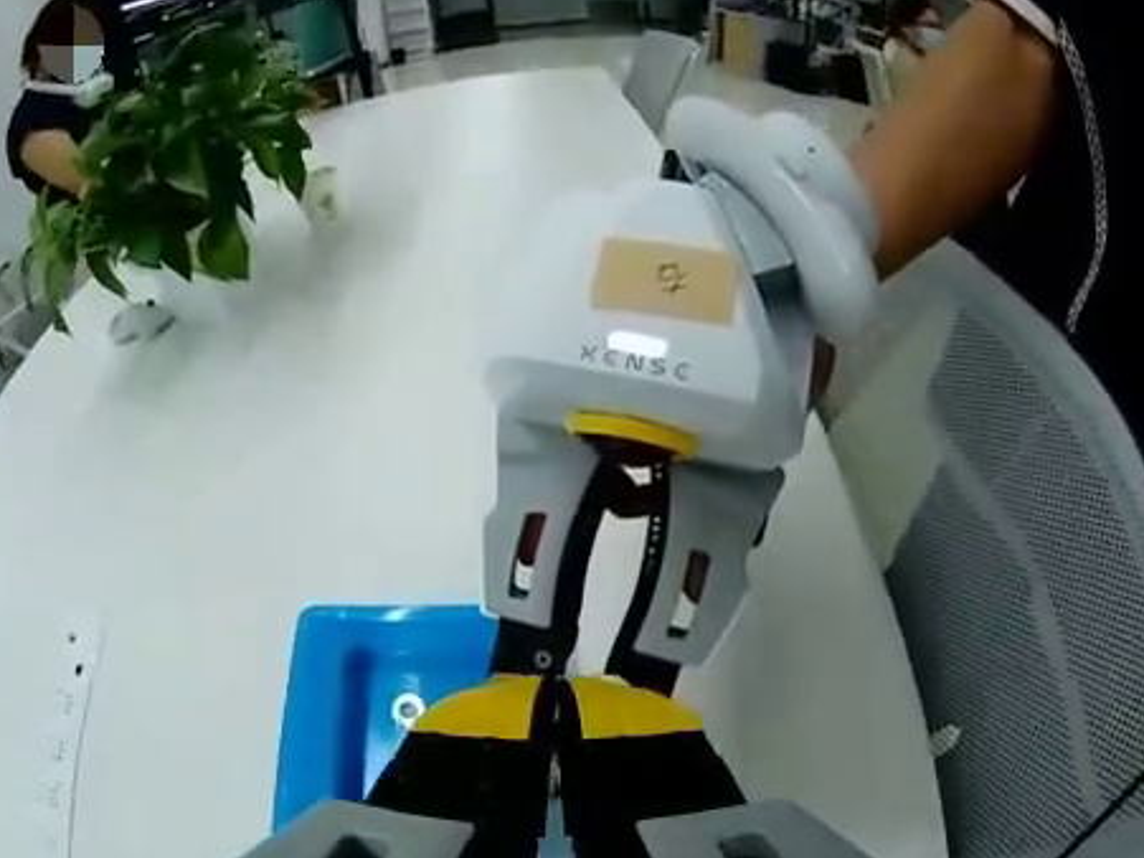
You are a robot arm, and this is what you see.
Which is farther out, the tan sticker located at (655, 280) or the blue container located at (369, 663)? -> blue container
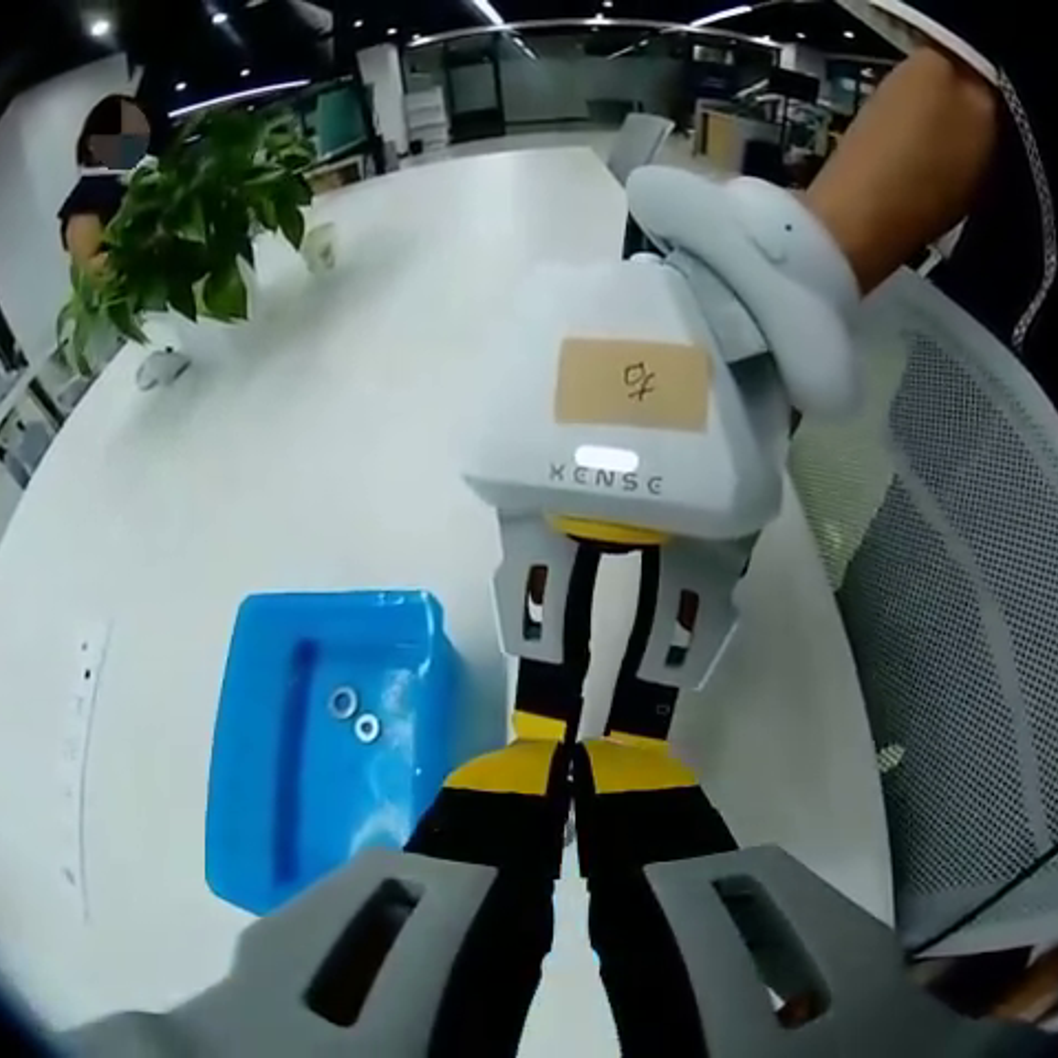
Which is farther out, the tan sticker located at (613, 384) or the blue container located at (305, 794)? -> blue container
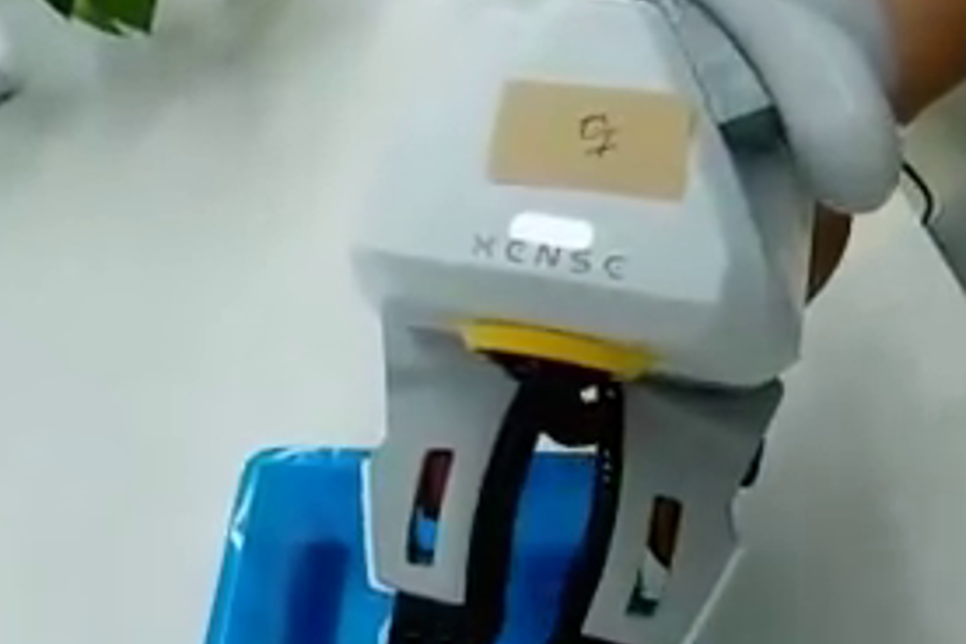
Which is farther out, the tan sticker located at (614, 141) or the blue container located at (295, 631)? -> blue container
